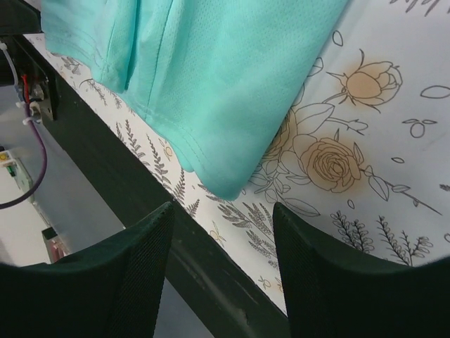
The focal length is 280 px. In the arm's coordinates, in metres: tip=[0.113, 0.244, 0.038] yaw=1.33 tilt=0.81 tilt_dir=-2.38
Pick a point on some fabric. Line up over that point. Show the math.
Fabric: pixel (211, 72)
Going straight down, the gripper lands at: (241, 196)
Gap right in the picture ≈ -0.023 m
Gap up in the picture ≈ 0.066 m
Picture right, in the arm's axes = (cos(yaw), sin(yaw)) = (cos(1.33), sin(1.33)) = (0.238, 0.971)
Picture up, in the arm's axes = (-sin(yaw), cos(yaw)) = (-0.971, 0.238)
Move = gap right * picture right + gap up * picture up = -0.023 * (0.238, 0.971) + 0.066 * (-0.971, 0.238) = (-0.070, -0.007) m
Target = tip + move = (0.113, 0.244) + (-0.070, -0.007) = (0.043, 0.237) m
Length of the move = sqrt((-0.070)^2 + (-0.007)^2) = 0.070 m
Already lined up (within 0.02 m)? 0.070 >= 0.02, so no
